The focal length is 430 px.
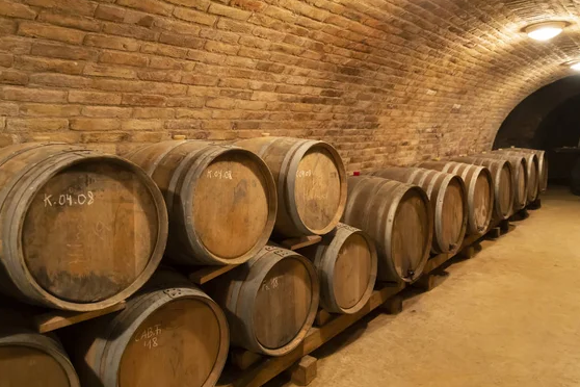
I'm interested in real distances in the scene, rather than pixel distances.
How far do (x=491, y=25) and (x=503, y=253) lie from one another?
2940mm

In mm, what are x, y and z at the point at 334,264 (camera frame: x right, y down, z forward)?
(319, 515, 3092)

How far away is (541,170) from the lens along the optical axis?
8.19 m

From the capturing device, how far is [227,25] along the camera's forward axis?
3.00m

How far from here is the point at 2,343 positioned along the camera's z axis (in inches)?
59.1

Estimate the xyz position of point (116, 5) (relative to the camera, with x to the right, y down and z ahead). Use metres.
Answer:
(-0.98, -1.06, 2.38)

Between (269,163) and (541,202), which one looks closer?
(269,163)

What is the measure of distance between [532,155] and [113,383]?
7.84 metres

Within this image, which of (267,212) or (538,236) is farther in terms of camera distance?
(538,236)

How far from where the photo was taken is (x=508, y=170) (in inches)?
259

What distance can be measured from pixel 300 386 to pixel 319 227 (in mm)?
1081

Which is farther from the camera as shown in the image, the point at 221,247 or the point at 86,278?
the point at 221,247

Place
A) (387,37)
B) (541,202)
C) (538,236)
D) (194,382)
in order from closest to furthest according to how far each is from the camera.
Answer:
1. (194,382)
2. (387,37)
3. (538,236)
4. (541,202)

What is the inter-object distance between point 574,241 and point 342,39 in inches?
190

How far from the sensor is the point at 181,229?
2193 millimetres

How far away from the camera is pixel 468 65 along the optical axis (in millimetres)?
6379

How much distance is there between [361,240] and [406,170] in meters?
1.86

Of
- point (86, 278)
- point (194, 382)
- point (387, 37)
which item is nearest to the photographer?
point (86, 278)

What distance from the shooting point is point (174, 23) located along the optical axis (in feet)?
8.87

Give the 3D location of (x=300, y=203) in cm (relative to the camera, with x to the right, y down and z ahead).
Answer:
(7, 7, 293)

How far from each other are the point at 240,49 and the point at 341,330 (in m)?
2.32

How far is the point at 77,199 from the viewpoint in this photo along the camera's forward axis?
1733 millimetres

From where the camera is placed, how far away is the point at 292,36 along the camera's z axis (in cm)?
352
